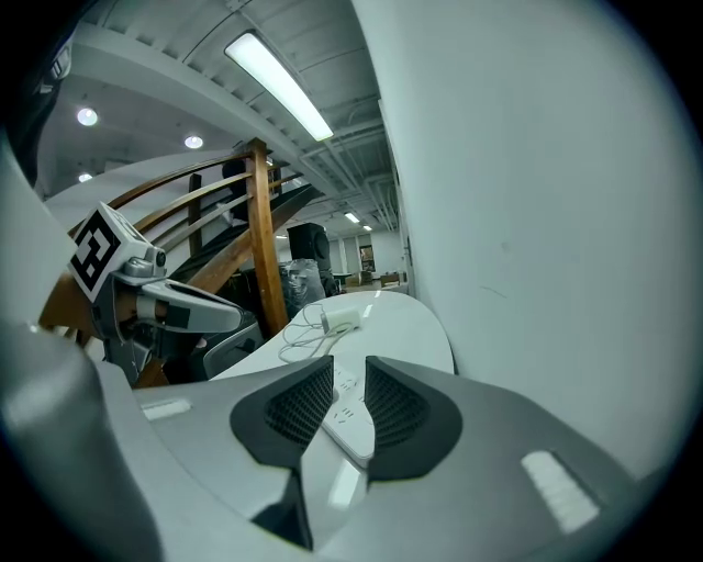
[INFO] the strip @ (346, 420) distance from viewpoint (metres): 0.165
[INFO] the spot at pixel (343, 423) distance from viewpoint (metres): 0.162
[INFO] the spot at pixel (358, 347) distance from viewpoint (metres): 0.398
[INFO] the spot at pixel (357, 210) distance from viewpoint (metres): 3.468
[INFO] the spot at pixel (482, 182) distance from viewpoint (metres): 0.131
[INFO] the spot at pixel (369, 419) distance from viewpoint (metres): 0.162
